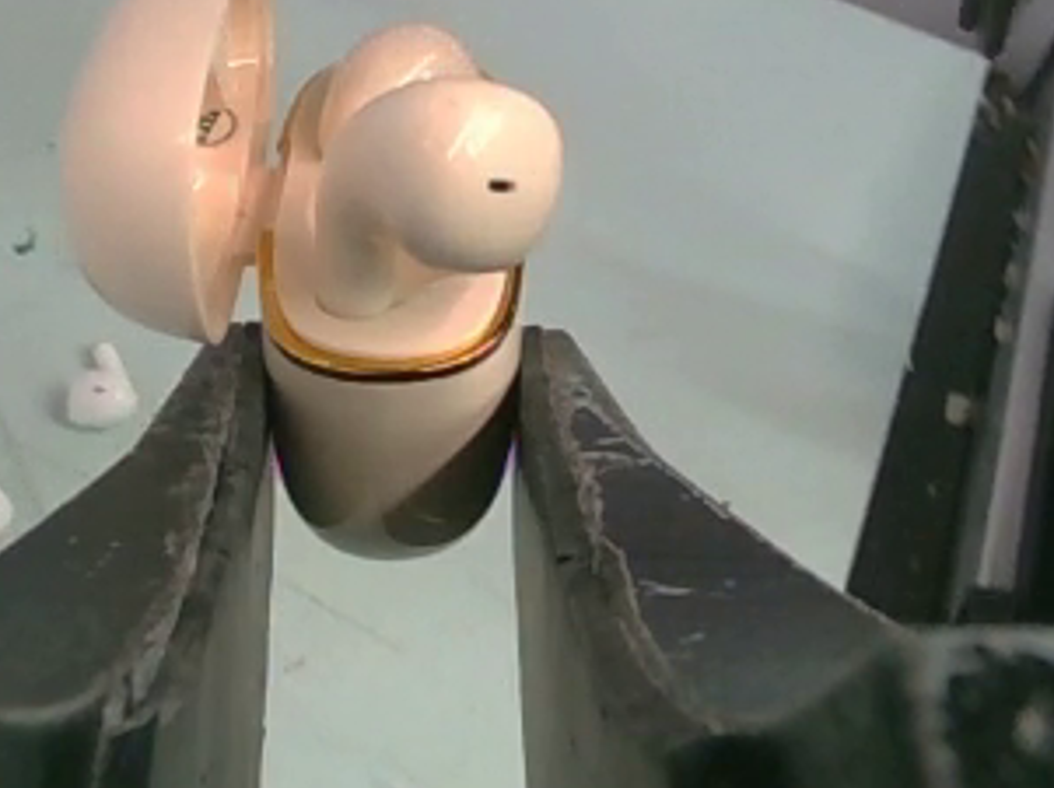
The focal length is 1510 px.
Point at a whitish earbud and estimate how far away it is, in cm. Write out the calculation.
Location: (439, 159)
Edges: (312, 226), (557, 140)
Span in the image = √((557 - 312)² + (226 - 140)²) = 260 px
Actual span ≈ 2.0 cm
Depth = focal length · actual span / span in the image = 1510 · 2.0 / 260 = 11.6 cm
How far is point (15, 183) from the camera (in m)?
0.466
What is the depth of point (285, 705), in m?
0.340
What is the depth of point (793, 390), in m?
0.466
